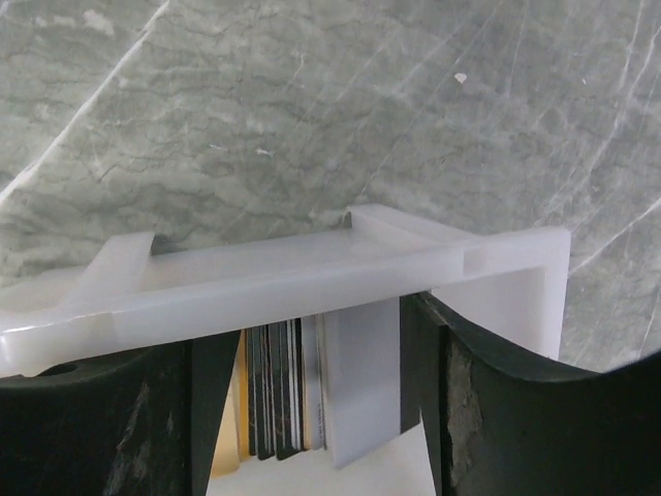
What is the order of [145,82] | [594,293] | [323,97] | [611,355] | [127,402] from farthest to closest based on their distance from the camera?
1. [611,355]
2. [594,293]
3. [323,97]
4. [145,82]
5. [127,402]

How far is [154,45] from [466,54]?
0.419 ft

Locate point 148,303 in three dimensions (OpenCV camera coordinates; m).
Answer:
(-0.038, 0.012, 0.081)

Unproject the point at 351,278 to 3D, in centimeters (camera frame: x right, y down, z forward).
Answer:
(0.3, 0.8, 9.6)

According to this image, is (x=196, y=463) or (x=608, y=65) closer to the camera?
(x=196, y=463)

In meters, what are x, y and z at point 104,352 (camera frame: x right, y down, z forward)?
(-0.047, 0.022, 0.080)

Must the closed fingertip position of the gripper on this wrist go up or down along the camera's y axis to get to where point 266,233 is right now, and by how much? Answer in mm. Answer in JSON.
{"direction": "up", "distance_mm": 22}

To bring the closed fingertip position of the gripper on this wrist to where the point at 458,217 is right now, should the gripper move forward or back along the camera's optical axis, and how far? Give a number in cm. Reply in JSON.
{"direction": "forward", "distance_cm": 4.9}

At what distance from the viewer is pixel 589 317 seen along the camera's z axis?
0.821 ft

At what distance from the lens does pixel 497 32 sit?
0.182m

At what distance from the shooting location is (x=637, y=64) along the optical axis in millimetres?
216

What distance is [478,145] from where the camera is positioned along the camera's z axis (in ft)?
0.631

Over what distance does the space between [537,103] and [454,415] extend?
0.556 ft

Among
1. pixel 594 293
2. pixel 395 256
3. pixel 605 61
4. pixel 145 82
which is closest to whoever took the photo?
pixel 395 256

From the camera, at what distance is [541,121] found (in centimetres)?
20.2

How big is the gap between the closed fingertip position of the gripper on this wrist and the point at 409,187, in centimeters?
6.6

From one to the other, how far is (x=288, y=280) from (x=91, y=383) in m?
0.042

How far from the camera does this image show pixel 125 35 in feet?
0.438

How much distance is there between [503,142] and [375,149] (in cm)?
6.9

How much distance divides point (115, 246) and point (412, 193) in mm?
122

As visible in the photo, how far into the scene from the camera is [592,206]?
0.750ft

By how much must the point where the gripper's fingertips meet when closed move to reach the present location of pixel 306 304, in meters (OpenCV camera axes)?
(-0.004, -0.003, -0.056)

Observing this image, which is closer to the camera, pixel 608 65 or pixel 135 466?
pixel 135 466

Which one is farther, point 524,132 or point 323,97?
point 524,132

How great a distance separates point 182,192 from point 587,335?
25.0 centimetres

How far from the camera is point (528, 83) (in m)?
0.194

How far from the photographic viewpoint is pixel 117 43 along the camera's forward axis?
133mm
